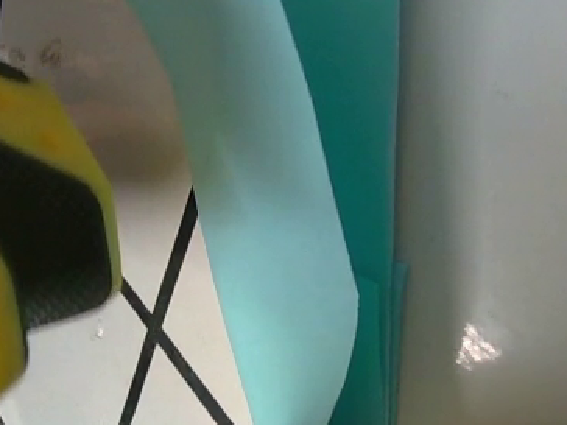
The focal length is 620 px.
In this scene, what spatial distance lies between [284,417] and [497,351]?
0.125 ft

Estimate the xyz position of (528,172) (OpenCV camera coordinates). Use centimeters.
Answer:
(2.6, -0.4, 6.6)

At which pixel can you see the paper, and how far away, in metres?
(270, 190), 0.090 metres

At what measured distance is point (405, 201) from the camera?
0.254 ft

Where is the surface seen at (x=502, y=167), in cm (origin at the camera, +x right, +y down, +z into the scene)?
(2.4, -0.5, 6.8)

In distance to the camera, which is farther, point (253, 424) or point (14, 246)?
point (253, 424)

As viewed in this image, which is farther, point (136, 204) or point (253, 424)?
point (136, 204)

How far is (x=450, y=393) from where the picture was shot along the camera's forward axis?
0.075 metres

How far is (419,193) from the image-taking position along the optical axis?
0.249 feet

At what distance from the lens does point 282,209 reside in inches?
3.48

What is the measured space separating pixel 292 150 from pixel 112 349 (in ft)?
0.257

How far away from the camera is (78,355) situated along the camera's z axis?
6.04 inches

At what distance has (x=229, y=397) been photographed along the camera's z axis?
0.108m

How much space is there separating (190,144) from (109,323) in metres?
0.056

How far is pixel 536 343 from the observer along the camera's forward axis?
2.61 inches

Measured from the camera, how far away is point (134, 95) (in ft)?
0.401

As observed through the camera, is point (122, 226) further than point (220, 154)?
Yes

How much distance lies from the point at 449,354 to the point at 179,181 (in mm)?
60
